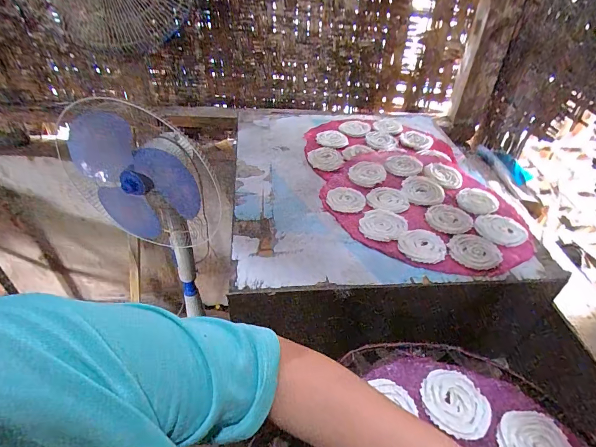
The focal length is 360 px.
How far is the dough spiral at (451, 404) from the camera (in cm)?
42.9
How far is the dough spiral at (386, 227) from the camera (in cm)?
62.5
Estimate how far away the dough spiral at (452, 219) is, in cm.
64.7
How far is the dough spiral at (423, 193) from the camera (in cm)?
70.7
